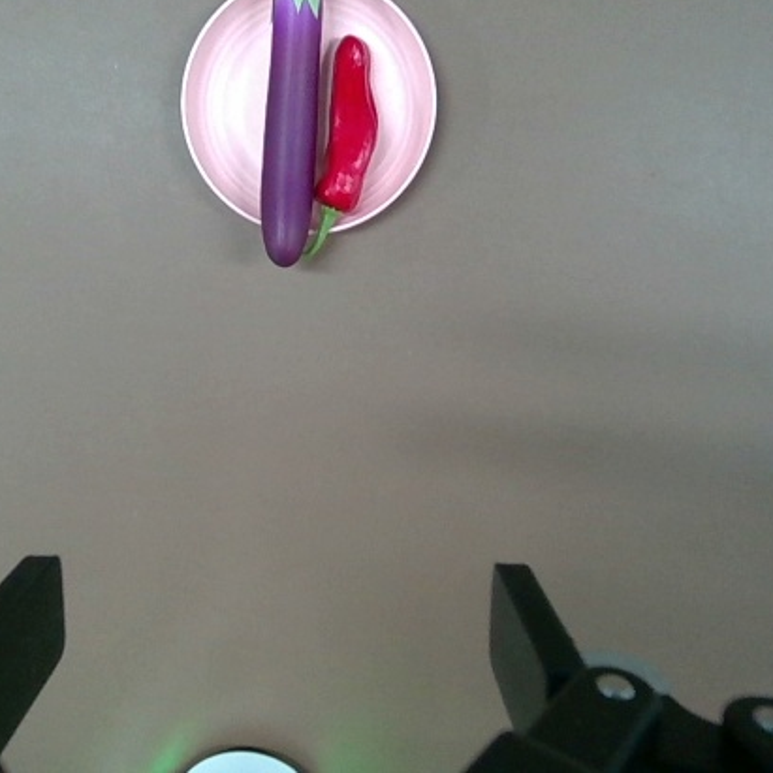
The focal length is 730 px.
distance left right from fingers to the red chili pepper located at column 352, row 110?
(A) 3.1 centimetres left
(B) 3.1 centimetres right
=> B
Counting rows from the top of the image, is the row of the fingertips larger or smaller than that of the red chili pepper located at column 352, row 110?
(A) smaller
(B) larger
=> B
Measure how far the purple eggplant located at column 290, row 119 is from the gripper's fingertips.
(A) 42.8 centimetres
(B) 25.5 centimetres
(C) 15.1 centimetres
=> A
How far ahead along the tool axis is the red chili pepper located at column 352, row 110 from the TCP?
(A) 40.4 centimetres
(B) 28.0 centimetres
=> A
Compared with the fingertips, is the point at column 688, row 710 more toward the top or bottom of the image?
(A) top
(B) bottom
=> B
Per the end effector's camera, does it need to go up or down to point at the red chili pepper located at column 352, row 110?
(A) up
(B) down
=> A
